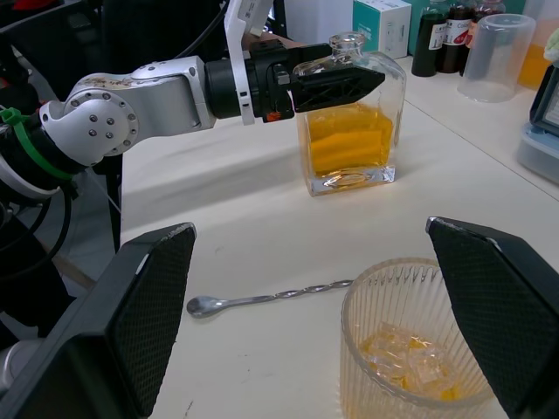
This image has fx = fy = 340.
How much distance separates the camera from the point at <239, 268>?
About 29.2 centimeters.
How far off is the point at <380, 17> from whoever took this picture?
That's 54.4 centimeters.
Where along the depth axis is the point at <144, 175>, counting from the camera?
Approximately 41.1 centimeters.
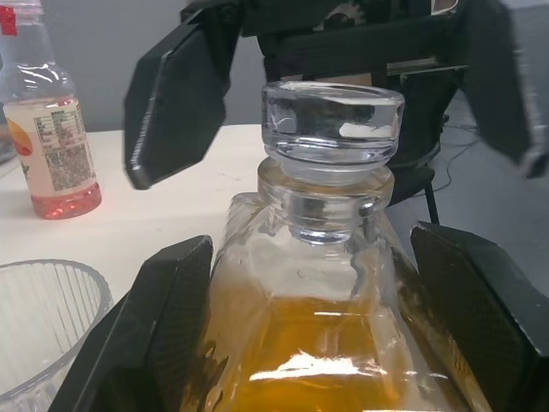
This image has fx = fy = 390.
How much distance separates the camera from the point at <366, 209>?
About 8.0 centimeters.
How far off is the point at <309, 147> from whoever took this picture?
That's 7.4 centimeters.
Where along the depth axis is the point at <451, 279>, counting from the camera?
Approximately 7.5 centimeters.
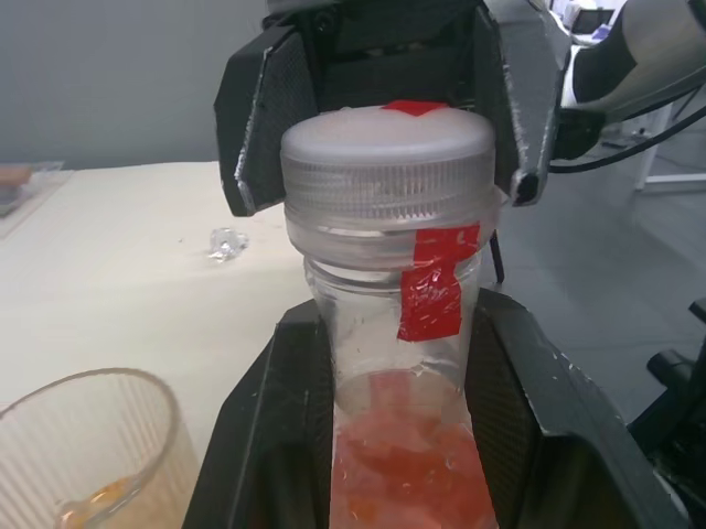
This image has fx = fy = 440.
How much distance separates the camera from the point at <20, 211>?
About 49.2 centimeters.
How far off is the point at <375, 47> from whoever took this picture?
That's 10.9 centimeters.
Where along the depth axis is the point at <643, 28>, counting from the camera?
Approximately 21.7 centimeters.
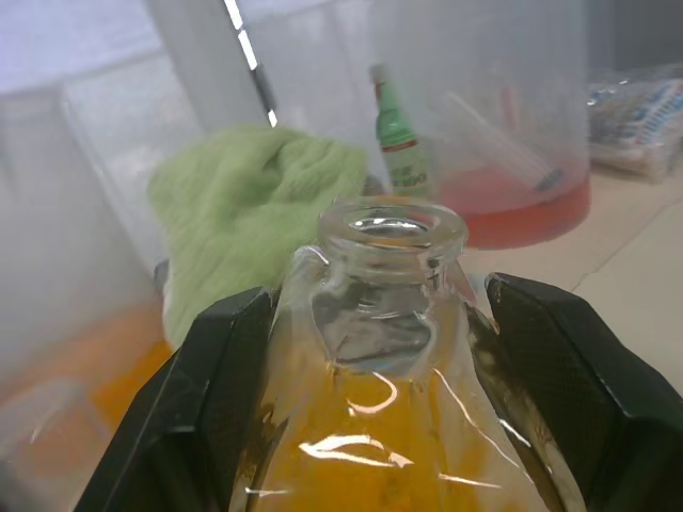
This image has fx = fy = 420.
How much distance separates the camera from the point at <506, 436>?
About 7.2 centimeters.
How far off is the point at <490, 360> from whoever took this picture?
That's 8.4 centimeters.
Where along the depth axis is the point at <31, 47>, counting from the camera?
Approximately 47.3 centimeters.
